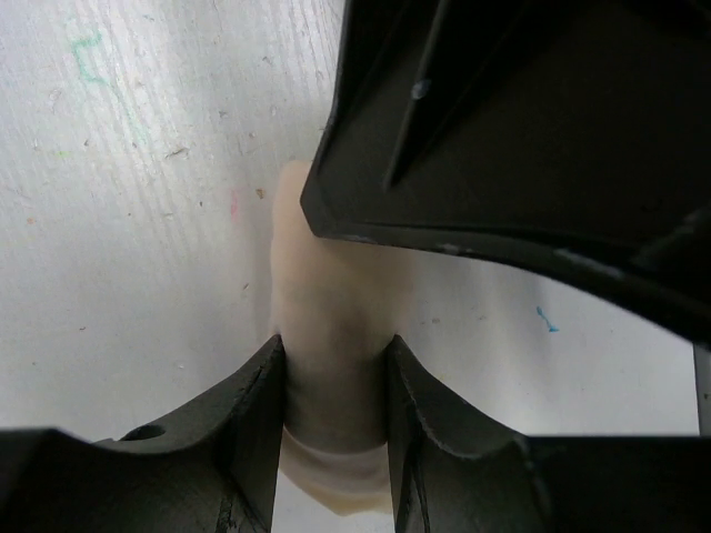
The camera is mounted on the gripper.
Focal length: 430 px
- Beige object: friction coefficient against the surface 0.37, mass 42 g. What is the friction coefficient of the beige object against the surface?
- The friction coefficient of the beige object is 0.37.
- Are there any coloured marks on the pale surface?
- Yes, there are.
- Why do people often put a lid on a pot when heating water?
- A lid keeps heat and steam in, so the water boils faster.
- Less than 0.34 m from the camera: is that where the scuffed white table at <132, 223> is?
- Yes
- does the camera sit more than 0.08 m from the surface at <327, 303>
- Yes
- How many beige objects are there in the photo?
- There is one beige object.
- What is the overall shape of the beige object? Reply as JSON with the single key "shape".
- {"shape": "elongated and rounded"}
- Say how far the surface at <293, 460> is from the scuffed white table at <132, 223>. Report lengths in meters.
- Estimated: 0.092 m.
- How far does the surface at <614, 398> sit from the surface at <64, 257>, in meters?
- Somewhere around 0.237 m.
